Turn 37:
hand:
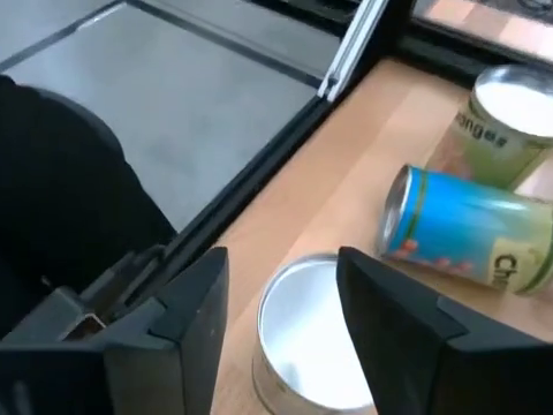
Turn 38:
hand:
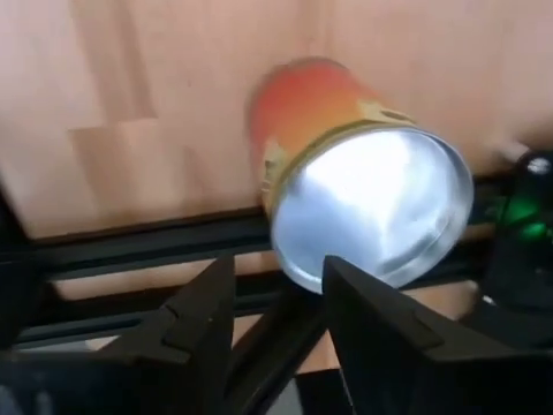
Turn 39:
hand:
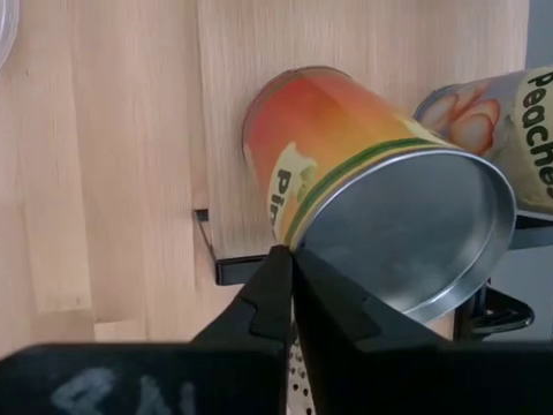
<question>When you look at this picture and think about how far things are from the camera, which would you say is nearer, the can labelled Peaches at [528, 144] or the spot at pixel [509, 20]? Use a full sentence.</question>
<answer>Of the can labelled Peaches at [528, 144] and the spot at pixel [509, 20], the lower depth value goes to the can labelled Peaches at [528, 144].</answer>
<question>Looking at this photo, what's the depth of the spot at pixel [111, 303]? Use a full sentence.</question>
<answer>Looking through the camera, the spot at pixel [111, 303] is about 0.324 m away.</answer>
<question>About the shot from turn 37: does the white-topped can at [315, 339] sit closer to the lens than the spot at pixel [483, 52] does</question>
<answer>Yep.</answer>
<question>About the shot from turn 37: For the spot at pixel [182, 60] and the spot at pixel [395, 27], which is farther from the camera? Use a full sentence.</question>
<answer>Looking at the spot at pixel [182, 60] and the spot at pixel [395, 27], the one further back is the spot at pixel [182, 60].</answer>
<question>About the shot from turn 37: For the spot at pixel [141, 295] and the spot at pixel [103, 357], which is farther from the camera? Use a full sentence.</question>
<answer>Comparing the spot at pixel [103, 357] and the spot at pixel [141, 295], the more distant object is the spot at pixel [141, 295].</answer>
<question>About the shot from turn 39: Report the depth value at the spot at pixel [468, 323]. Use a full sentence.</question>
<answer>From the lens, the spot at pixel [468, 323] is about 0.384 m away.</answer>
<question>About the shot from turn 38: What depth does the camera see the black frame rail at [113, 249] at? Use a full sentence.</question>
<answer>The camera sees the black frame rail at [113, 249] at a depth of 0.208 m.</answer>
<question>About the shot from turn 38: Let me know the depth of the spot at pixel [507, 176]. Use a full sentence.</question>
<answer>The camera sees the spot at pixel [507, 176] at a depth of 0.230 m.</answer>
